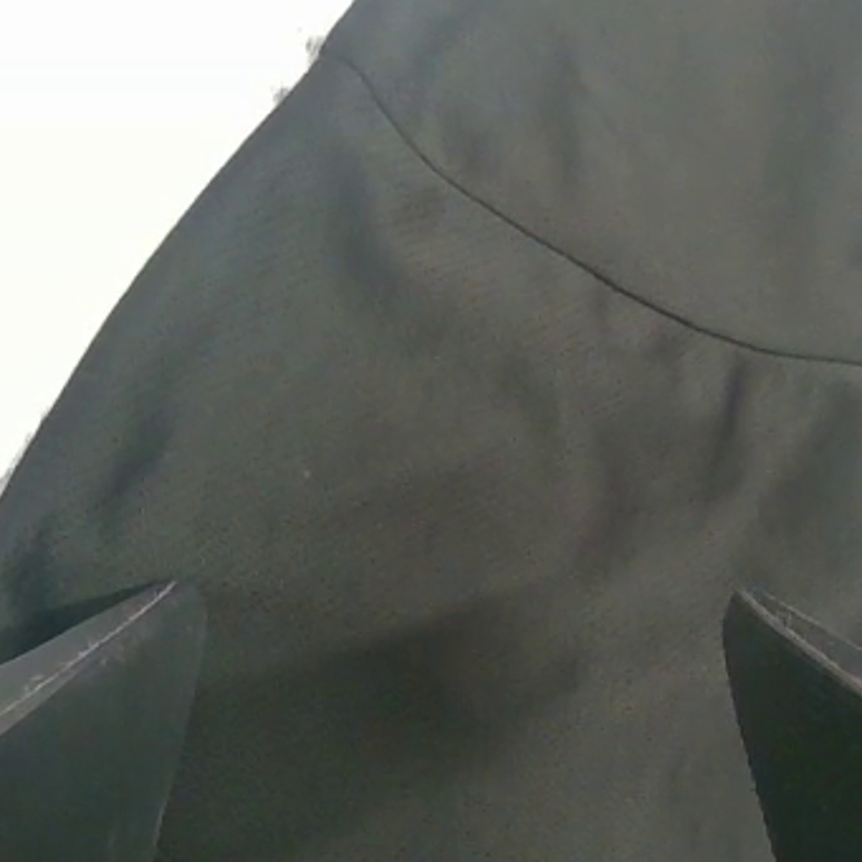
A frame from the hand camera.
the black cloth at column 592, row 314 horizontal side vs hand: Right.
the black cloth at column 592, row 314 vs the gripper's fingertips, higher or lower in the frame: Higher.
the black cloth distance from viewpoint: 188 mm.
